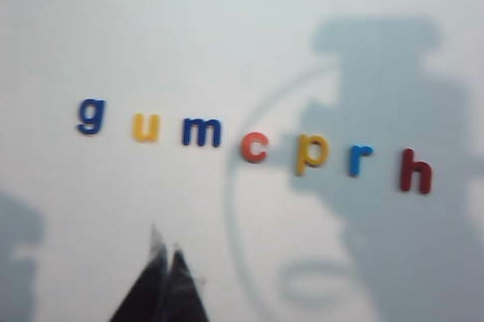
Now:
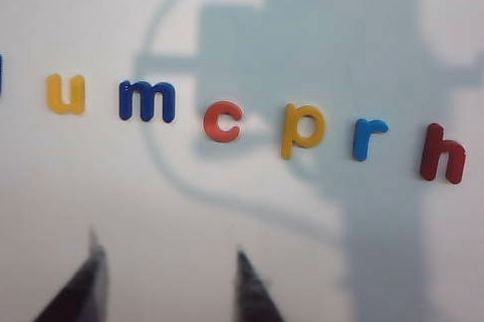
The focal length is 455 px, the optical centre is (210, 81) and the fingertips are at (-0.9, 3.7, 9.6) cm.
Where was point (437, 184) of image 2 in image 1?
[411, 194]
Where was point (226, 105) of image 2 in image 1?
[258, 135]
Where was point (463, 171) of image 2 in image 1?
[431, 184]
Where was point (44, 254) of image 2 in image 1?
[116, 250]
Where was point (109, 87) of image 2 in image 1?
[176, 123]
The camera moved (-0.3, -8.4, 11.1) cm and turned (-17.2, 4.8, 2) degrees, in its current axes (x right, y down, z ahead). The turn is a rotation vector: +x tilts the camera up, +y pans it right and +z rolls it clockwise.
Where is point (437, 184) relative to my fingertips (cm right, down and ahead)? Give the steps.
Match in image 1: (411, 194)
Lens distortion: small
Corrected for the turn = (411, 194) rotated by (17.2, -4.8, -2) degrees = (364, 48)
Parallax in y = 48 - 184 = -136 px
Pixels from centre = 48 - 81 = -33 px
Depth = (focal length * move down - pixels from centre * move ahead) / parallax = (455 * (-8.4) - (-33) * 11.1) / (-136) = (-3822 - (-366.3)) / (-136) = -3455.7 / (-136) = 25.4 cm
Right of the camera ~ 12.5 cm
Down from the camera ~ 5.7 cm
From the fingertips = (right, down, depth) - fingertips = (12.5, 5.7, 25.4) - (-0.9, 3.7, 9.6) = (13.4, 2.0, 15.8) cm
Between the fingers? no
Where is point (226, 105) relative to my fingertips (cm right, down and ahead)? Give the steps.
Match in image 1: (258, 135)
Lens distortion: small
Corrected for the turn = (258, 135) rotated by (17.2, -4.8, -2) degrees = (219, -4)
Parallax in y = -4 - 105 = -109 px
Pixels from centre = -4 - 81 = -85 px
Depth = (focal length * move down - pixels from centre * move ahead) / parallax = (455 * (-8.4) - (-85) * 11.1) / (-109) = (-3822 - (-943.5)) / (-109) = -2878.5 / (-109) = 26.4 cm
Right of the camera = (x - centre x) * depth / focal length = (226 - 210) * 26.4 / 455 = 0.9 cm
Down from the camera = (y - centre y) * depth / focal length = (105 - 81) * 26.4 / 455 = 1.4 cm
From the fingertips = (right, down, depth) - fingertips = (0.9, 1.4, 26.4) - (-0.9, 3.7, 9.6) = (1.8, -2.3, 16.8) cm
Between the fingers? no
